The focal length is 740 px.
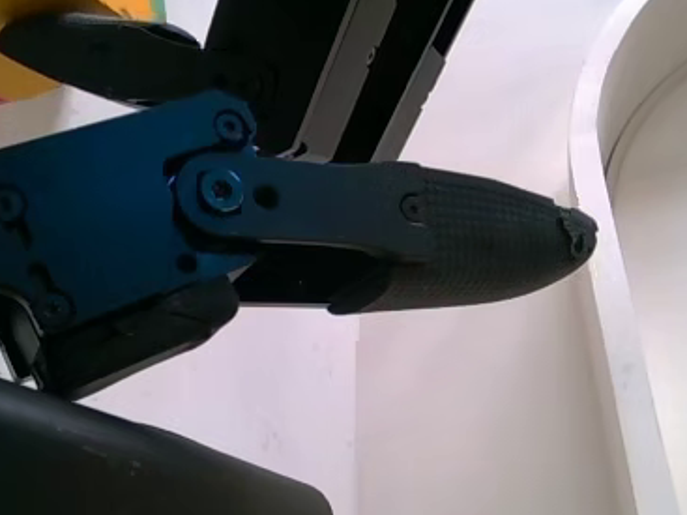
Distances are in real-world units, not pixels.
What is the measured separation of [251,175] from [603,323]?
347mm

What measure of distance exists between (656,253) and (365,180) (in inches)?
22.70

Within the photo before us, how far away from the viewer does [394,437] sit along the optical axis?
0.524 meters

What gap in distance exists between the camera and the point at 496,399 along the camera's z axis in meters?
0.512

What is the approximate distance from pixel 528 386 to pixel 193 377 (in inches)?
10.43

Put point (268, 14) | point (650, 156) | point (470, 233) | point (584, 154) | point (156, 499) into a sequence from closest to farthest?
point (156, 499) < point (470, 233) < point (268, 14) < point (584, 154) < point (650, 156)

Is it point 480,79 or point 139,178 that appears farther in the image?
point 480,79

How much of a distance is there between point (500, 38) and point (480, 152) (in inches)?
5.51

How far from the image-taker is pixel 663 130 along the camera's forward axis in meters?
0.666

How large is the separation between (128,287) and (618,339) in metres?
0.354

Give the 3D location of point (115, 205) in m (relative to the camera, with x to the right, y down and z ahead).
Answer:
(-0.026, -0.006, 0.081)

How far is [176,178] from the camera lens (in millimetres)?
84

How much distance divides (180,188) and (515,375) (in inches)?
18.21

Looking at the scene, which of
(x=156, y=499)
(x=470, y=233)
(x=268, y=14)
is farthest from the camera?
(x=268, y=14)

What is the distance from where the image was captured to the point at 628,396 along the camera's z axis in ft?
1.239

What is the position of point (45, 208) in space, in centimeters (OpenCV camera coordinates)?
(-3.2, -0.5, 7.7)

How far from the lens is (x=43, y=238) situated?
76mm

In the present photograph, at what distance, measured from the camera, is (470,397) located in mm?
520

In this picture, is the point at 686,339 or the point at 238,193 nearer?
the point at 238,193

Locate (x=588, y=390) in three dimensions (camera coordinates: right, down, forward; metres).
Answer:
(0.159, 0.088, 0.493)

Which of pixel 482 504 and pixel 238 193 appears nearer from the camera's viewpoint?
pixel 238 193

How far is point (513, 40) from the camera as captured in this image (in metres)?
0.746

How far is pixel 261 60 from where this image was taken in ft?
0.473
